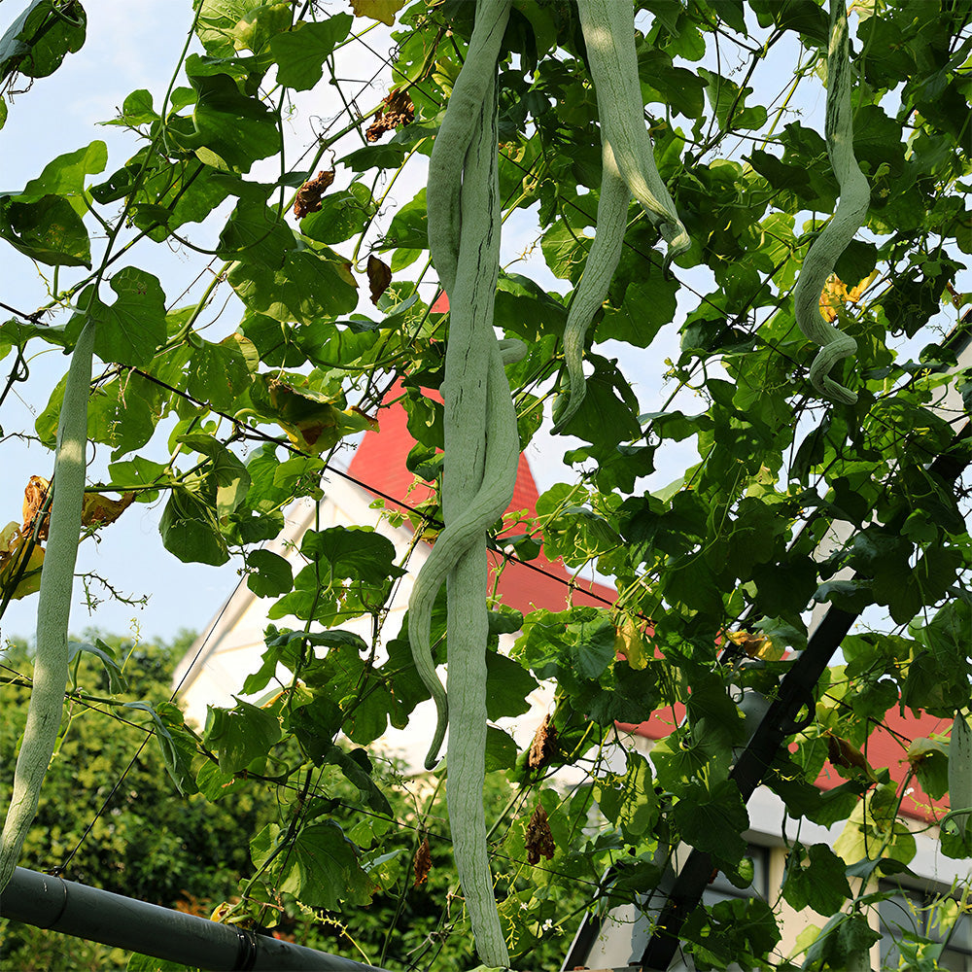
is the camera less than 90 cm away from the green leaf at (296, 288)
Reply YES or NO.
NO
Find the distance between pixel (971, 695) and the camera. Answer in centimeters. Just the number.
249.9
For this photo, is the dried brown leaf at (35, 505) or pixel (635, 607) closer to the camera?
dried brown leaf at (35, 505)
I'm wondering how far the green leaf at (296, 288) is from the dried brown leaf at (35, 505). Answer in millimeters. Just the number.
414
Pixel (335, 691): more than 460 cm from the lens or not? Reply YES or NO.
NO
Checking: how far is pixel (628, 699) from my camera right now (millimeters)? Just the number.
2363
